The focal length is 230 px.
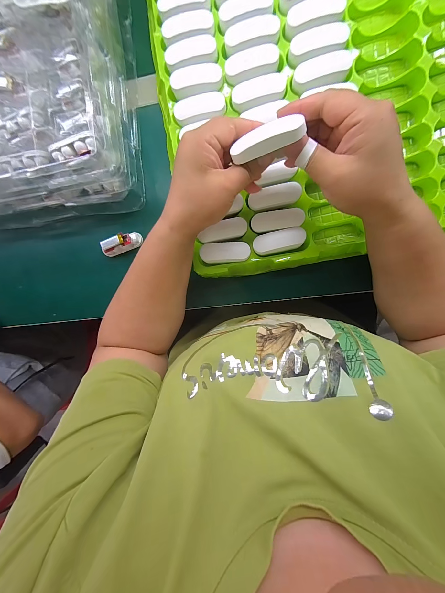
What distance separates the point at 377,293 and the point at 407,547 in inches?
9.41

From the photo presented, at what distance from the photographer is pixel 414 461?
0.490 feet

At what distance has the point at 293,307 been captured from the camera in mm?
437

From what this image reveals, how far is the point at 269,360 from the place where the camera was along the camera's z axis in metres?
0.238

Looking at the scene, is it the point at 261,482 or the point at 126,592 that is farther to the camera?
the point at 261,482

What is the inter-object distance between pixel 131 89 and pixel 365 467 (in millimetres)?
496

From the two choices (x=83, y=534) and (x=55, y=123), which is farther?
(x=55, y=123)

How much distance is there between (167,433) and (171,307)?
0.146 meters

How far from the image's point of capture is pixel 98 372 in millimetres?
260

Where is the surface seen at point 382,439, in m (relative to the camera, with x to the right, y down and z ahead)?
(0.115, 0.103, 0.164)

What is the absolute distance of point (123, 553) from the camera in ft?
0.424

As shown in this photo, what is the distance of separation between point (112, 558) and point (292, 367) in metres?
0.180

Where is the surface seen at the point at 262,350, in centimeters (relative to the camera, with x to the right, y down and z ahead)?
(4.4, 5.8, 24.7)

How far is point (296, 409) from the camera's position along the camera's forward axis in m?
0.195

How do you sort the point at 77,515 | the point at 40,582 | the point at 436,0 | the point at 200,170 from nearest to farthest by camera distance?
1. the point at 40,582
2. the point at 77,515
3. the point at 200,170
4. the point at 436,0

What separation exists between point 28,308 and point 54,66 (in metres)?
0.340

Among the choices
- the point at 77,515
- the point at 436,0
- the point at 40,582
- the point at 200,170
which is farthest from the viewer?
the point at 436,0

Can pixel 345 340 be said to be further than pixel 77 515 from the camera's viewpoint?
Yes

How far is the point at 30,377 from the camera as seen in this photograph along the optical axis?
0.488 metres

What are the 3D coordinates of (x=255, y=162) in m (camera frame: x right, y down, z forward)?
(0.031, -0.127, 0.217)

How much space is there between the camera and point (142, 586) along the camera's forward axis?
0.402 feet

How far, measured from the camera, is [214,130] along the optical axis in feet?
0.666

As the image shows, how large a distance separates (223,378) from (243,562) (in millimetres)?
120
